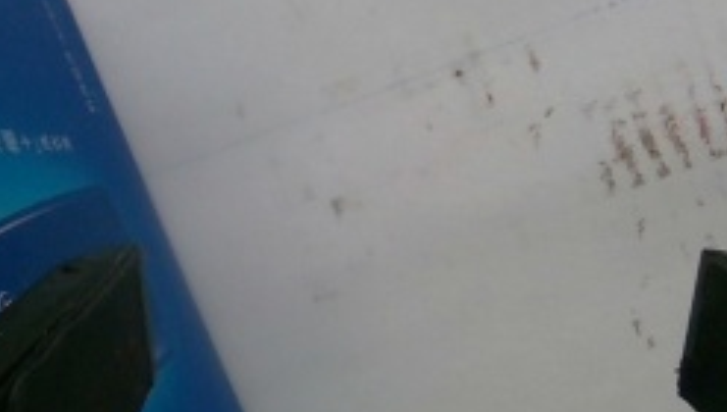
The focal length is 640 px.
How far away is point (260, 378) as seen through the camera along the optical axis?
11.35 inches

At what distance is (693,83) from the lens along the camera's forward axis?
27.6 centimetres

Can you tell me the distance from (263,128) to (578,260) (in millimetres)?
150

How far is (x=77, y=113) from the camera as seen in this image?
234 millimetres

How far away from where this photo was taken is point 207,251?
0.927ft

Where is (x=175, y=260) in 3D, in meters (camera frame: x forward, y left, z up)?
(0.279, 0.083, -0.024)

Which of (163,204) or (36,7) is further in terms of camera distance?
(163,204)

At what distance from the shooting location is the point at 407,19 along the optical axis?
0.896 ft

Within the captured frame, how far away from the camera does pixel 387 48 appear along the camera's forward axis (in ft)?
0.900

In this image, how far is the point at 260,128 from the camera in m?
0.277

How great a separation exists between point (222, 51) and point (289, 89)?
0.109ft

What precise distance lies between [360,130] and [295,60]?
1.61 inches

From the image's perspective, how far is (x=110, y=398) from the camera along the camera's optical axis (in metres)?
0.083

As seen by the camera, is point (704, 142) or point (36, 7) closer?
point (36, 7)

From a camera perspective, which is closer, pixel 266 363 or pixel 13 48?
pixel 13 48

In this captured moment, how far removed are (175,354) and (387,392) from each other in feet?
0.331

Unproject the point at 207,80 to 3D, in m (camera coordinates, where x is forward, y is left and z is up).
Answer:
(0.275, 0.067, 0.054)
